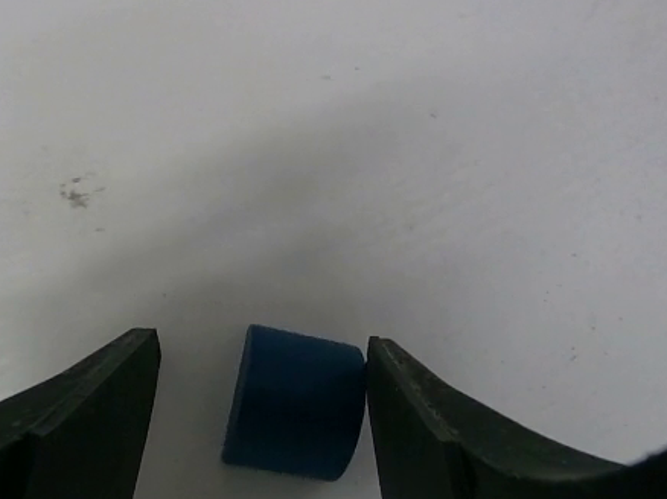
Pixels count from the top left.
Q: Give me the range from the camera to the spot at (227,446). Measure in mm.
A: Estimated at 142 mm.
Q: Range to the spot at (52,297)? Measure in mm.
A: 144 mm or so.
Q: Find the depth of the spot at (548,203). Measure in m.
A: The spot at (548,203) sits about 0.188 m away.
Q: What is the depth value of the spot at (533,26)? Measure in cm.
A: 19.8 cm from the camera.
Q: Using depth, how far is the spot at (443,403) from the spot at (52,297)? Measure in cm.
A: 10.0 cm
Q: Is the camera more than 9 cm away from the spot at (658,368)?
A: Yes
